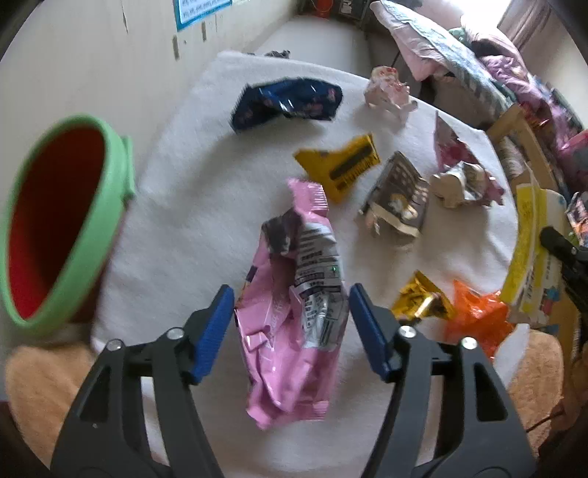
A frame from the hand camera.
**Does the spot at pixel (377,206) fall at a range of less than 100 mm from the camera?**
No

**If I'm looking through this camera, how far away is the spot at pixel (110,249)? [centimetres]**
13.5 cm

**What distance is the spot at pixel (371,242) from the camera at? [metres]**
0.183 m

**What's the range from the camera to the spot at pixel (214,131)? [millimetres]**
199 mm

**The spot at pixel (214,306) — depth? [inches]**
3.7 in

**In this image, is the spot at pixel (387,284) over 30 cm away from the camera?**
No

